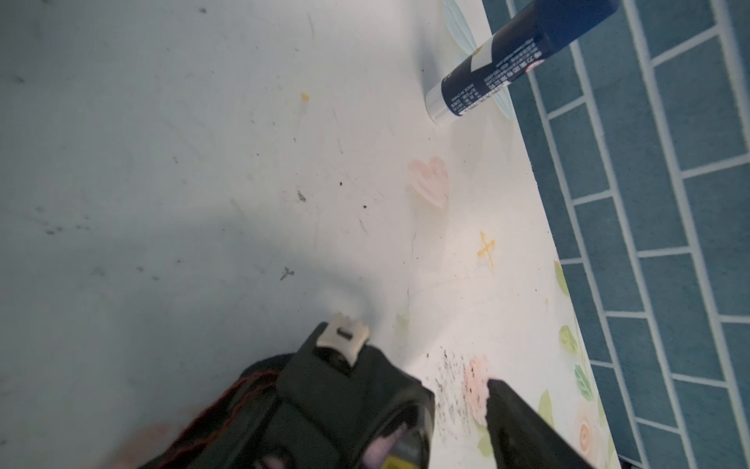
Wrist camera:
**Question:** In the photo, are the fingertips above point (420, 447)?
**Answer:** yes

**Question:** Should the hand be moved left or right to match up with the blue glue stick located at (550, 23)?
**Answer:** right

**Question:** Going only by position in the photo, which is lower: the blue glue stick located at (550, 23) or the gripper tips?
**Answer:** the gripper tips

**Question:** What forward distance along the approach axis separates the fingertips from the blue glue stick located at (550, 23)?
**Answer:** about 9 cm

